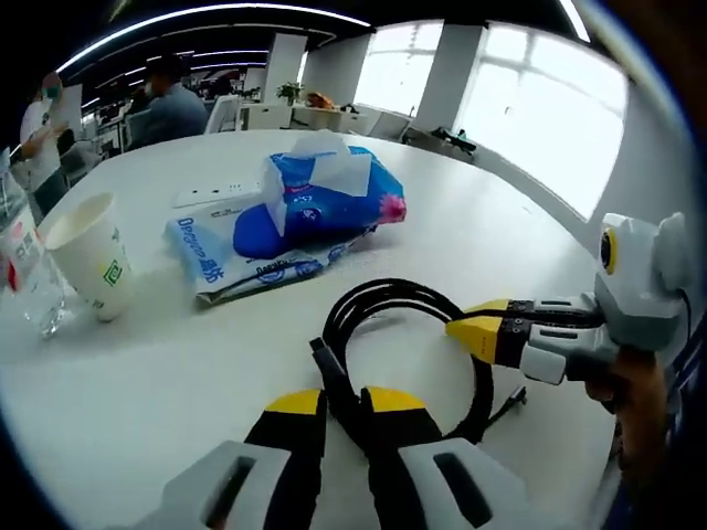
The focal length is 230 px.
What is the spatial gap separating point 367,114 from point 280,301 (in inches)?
151.44

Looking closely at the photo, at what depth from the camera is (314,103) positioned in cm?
237.3

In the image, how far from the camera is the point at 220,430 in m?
0.096

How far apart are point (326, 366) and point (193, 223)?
7.20 inches

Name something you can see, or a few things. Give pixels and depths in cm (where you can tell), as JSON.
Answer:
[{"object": "black coiled cable", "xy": [403, 296]}, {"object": "paper cup", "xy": [86, 256]}, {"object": "white table", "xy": [167, 388], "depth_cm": 10.0}, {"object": "clear water bottle", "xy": [21, 277]}, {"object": "blue tissue pack", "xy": [326, 199], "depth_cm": 19.0}, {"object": "white power strip", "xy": [215, 197], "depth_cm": 26.6}]

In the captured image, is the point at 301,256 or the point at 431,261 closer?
the point at 301,256

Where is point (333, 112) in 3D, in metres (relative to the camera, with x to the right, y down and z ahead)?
(-0.220, -2.185, 2.452)

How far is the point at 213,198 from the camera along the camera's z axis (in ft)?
0.863

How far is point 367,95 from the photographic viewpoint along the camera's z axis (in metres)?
3.092

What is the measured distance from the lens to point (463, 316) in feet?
0.548

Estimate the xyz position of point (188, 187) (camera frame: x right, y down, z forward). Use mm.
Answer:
(-251, -145, 278)

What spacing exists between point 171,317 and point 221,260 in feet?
0.207

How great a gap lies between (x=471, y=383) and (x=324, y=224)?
17.9 cm

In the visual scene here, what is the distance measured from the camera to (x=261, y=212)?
0.222 meters

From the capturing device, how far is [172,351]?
0.388 feet

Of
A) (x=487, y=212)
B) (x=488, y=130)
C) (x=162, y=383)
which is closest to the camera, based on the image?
(x=162, y=383)

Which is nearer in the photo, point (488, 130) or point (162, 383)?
point (162, 383)

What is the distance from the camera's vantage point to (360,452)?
0.349ft
